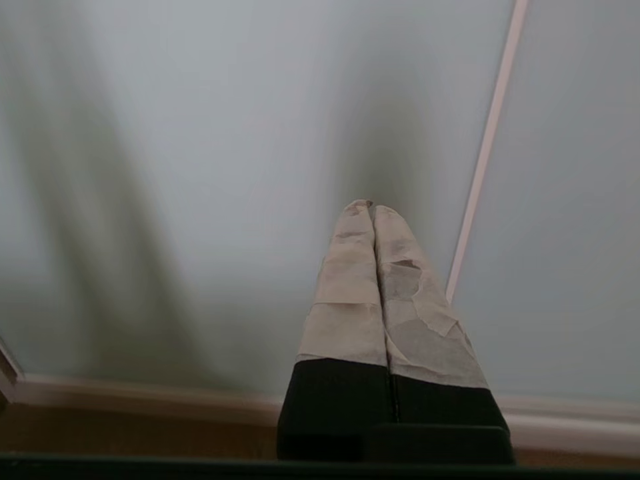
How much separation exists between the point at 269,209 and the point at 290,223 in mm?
34

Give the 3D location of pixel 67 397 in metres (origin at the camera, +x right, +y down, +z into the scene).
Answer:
(-0.534, 0.334, 0.917)

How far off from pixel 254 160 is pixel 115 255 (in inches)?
10.99

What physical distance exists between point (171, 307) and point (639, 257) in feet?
2.286

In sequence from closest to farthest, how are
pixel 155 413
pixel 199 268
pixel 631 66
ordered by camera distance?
pixel 631 66
pixel 199 268
pixel 155 413

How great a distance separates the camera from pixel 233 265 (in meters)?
0.632

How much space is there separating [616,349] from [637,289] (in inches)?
5.47

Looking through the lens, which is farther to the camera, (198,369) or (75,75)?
(198,369)

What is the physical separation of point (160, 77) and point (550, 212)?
0.500 m

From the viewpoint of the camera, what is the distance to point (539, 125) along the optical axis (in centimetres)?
48.3

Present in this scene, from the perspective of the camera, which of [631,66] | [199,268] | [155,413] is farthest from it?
[155,413]

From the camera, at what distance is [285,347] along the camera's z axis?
739 mm

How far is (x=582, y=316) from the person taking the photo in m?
0.655

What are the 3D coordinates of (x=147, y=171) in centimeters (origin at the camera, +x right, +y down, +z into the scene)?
(-21.7, -8.7, 54.8)

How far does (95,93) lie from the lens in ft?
1.611

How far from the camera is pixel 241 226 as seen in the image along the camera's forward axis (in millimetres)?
586

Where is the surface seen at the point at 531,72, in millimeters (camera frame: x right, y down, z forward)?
(225, -178, 449)

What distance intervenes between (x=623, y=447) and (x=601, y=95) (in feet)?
2.448

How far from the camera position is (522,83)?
0.457 m

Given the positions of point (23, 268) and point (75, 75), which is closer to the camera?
point (75, 75)

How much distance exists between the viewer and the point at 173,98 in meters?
0.486

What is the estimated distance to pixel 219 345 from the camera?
75.2cm

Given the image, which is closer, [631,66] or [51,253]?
[631,66]
